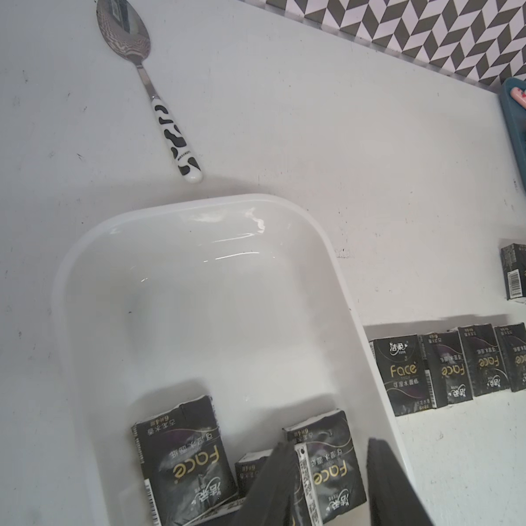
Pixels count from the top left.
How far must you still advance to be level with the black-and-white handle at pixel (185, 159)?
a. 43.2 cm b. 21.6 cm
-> b. 21.6 cm
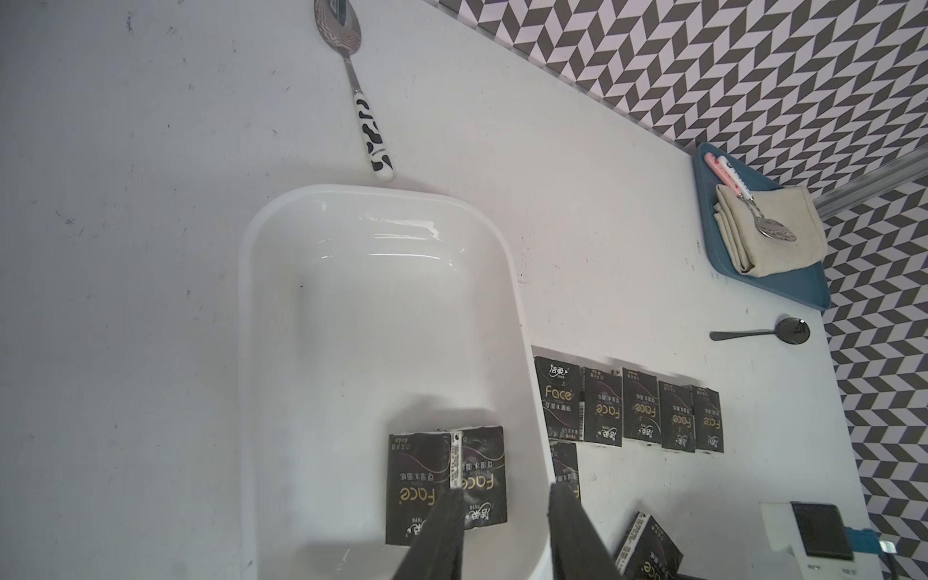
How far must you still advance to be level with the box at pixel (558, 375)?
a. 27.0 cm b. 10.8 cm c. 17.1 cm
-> c. 17.1 cm
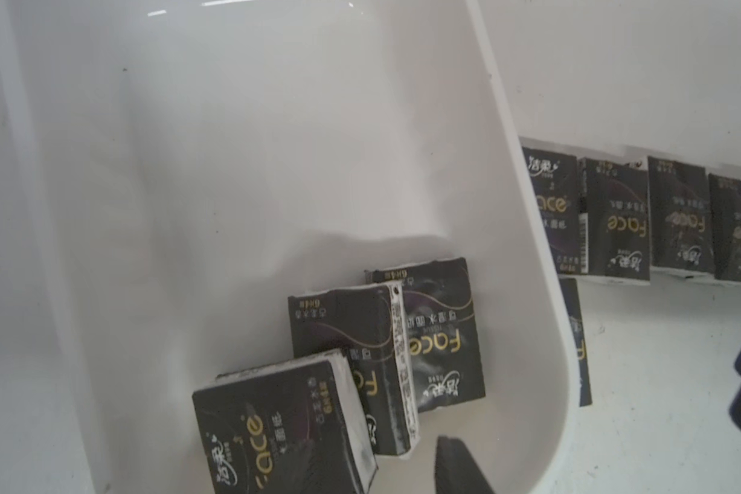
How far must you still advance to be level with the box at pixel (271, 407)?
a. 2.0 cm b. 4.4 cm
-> b. 4.4 cm
